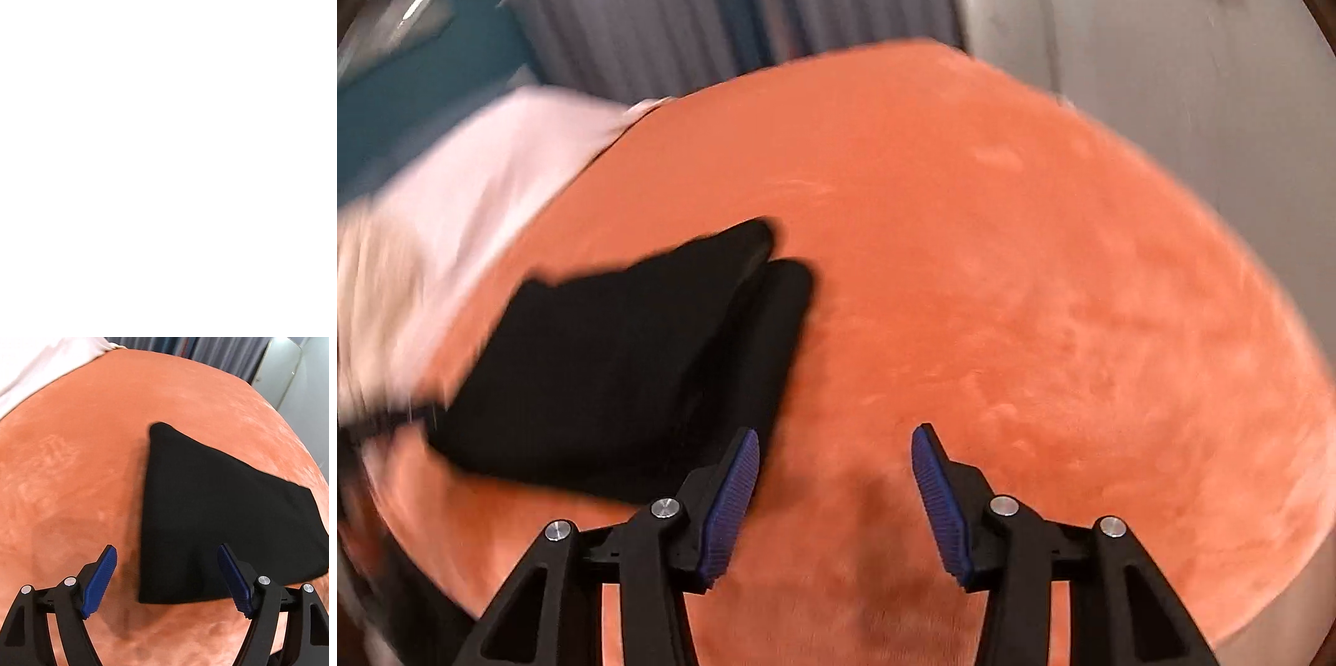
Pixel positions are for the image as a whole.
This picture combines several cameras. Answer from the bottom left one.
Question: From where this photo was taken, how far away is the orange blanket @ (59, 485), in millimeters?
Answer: About 199 mm.

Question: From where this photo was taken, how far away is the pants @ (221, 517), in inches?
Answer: Estimated at 8.2 in.

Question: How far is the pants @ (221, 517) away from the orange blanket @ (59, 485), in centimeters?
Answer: About 22.4 cm, straight-line.

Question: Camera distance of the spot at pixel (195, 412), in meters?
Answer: Its depth is about 0.404 m.

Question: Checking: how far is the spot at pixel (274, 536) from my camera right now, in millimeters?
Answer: Maybe 212 mm.

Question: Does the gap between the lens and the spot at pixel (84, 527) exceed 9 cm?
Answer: Yes.

